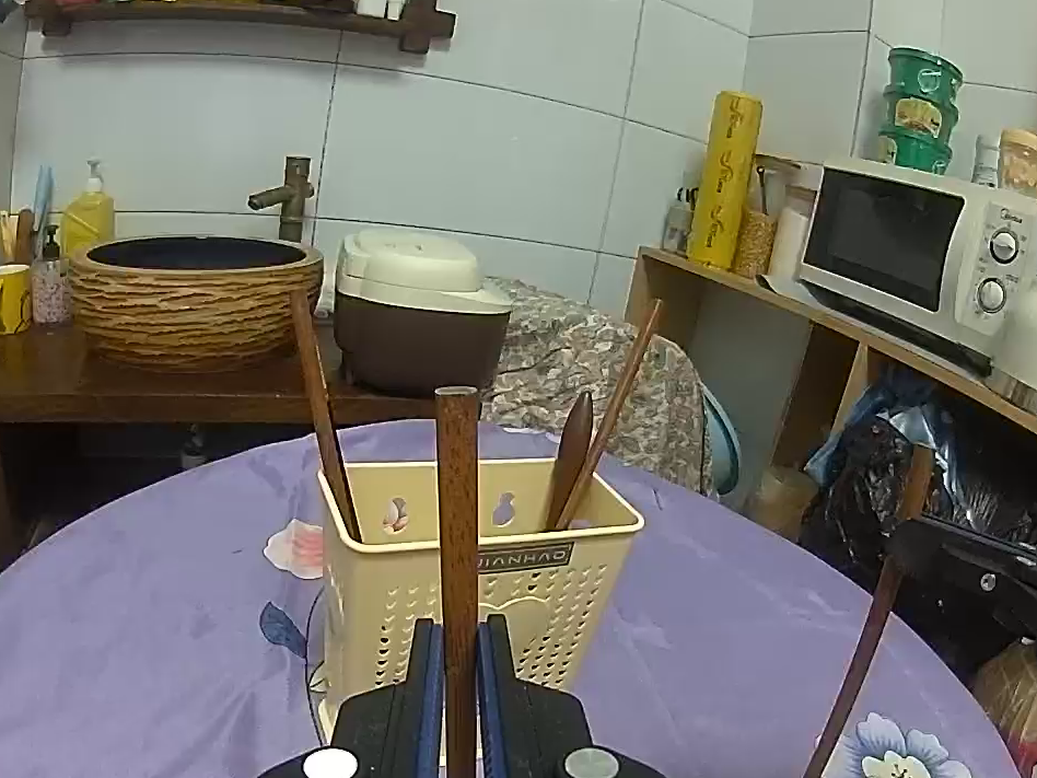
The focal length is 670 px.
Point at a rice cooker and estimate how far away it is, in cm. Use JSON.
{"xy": [418, 316], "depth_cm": 79.5}
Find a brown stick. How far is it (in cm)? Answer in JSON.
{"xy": [455, 406], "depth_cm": 10.6}
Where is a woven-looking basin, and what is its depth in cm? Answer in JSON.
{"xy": [163, 302], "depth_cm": 75.4}
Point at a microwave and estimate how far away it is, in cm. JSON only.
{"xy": [935, 257], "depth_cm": 77.9}
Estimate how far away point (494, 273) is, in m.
1.322
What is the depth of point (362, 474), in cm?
31.8
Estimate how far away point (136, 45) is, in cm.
91.4
